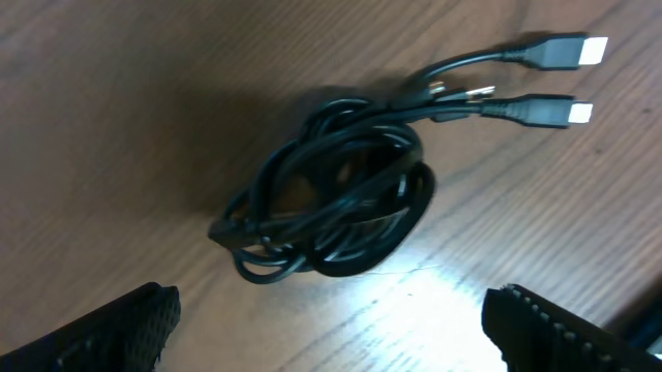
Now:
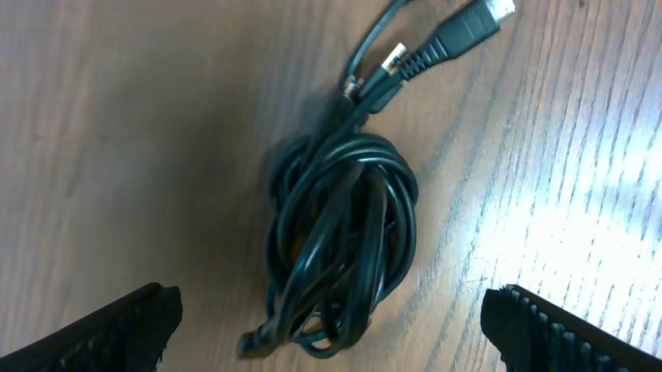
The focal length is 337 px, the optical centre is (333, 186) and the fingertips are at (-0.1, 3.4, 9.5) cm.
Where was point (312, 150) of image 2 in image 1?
[367, 112]
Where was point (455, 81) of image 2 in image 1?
[490, 140]
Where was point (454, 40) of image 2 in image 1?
[535, 113]
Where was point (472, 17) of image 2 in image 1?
[559, 106]
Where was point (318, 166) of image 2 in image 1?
[365, 128]
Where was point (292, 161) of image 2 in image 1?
[342, 109]
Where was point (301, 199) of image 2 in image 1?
[331, 147]
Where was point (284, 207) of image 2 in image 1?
[312, 143]
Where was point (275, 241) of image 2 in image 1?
[280, 164]
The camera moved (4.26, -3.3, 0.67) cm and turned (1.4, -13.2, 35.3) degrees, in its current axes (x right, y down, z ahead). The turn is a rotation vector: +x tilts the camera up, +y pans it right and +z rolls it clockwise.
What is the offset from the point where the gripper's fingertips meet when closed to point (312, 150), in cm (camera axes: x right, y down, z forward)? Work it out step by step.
In image 1: (367, 112)
Lens distortion: small
Without the rotation = (367, 112) rotated by (-1.4, 13.2, -35.3) degrees = (394, 88)
Disparity in x = 394 - 312 = 82 px
Pixels from centre = 394 - 333 = 61 px
Depth = (focal length * move right - pixels from centre * move ahead) / disparity = (337 * 4.26 - 61 * 0.67) / 82 = (1435.62 - 40.87) / 82 = 1394.75 / 82 = 17.0 cm
Right of the camera = (x - centre x) * depth / focal length = (312 - 333) * 17.0 / 337 = -1.1 cm
Down from the camera = (y - centre y) * depth / focal length = (150 - 186) * 17.0 / 337 = -1.8 cm
From the fingertips = (right, down, depth) - fingertips = (-1.1, -1.8, 17.0) - (-0.1, 3.4, 9.5) = (-1.0, -5.2, 7.5) cm
If I closed now, would that point be between the fingertips? no
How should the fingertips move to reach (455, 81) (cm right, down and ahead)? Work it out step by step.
In image 1: (490, 140)
Lens distortion: small
Without the rotation = (490, 140) rotated by (-1.4, 13.2, -35.3) degrees = (527, 25)
Disparity in x = 527 - 455 = 72 px
Pixels from centre = 527 - 333 = 194 px
Depth = (focal length * move right - pixels from centre * move ahead) / disparity = (337 * 4.26 - 194 * 0.67) / 72 = (1435.62 - 129.98) / 72 = 1305.64 / 72 = 18.1 cm
Right of the camera = (x - centre x) * depth / focal length = (455 - 333) * 18.1 / 337 = 6.6 cm
Down from the camera = (y - centre y) * depth / focal length = (81 - 186) * 18.1 / 337 = -5.6 cm
From the fingertips = (right, down, depth) - fingertips = (6.6, -5.6, 18.1) - (-0.1, 3.4, 9.5) = (6.7, -9.0, 8.6) cm
If I closed now, would that point be between the fingertips? no
